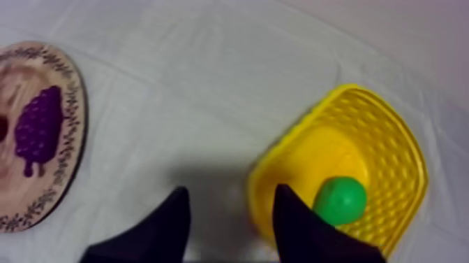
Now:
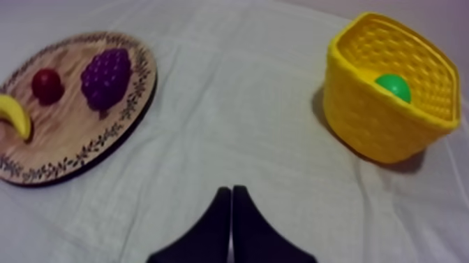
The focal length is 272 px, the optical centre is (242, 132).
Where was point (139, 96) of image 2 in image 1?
[69, 157]
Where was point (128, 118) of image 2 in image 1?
[60, 184]
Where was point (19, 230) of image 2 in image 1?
out of view
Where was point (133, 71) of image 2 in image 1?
[64, 117]
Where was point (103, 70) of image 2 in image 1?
[30, 137]
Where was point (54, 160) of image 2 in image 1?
[9, 213]
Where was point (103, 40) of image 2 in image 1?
[40, 59]
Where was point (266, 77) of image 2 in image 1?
[198, 134]
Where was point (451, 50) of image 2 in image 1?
[455, 90]
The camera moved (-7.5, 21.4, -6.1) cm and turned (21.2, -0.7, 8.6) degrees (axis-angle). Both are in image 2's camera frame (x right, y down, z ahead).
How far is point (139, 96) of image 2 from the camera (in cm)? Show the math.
Match in image 1: (69, 157)
Lens distortion: too large to triangulate
Estimated depth ≈ 32.4 cm
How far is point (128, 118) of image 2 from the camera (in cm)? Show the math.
Match in image 1: (60, 184)
Lens distortion: too large to triangulate
Estimated depth ≈ 30.0 cm
